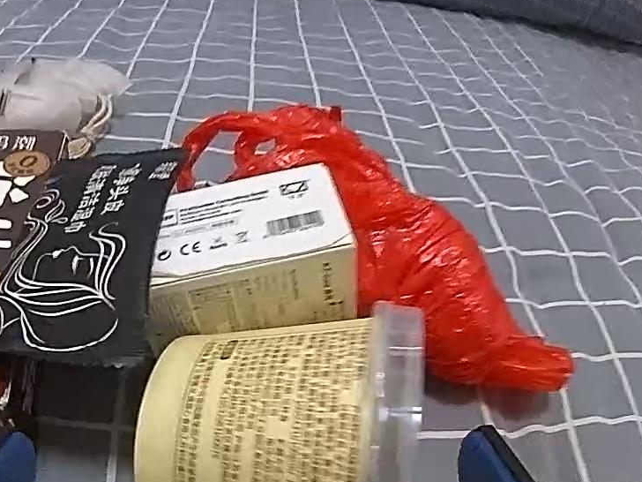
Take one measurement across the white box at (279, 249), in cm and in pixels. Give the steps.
True size ≈ 5.9 cm
Endpoints: (152, 269), (354, 238)
Size in the image = √((354 - 152)² + (269 - 238)²) = 204 px
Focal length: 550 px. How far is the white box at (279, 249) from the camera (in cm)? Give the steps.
Depth = focal length × true size / size in the image = 550 × 5.9 / 204 = 15.9 cm
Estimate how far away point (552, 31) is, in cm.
71.1
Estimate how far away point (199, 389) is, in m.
0.13
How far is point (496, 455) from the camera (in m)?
0.10
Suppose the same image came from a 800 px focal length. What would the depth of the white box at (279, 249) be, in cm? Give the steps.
Depth = focal length × true size / size in the image = 800 × 5.9 / 204 = 23.1 cm
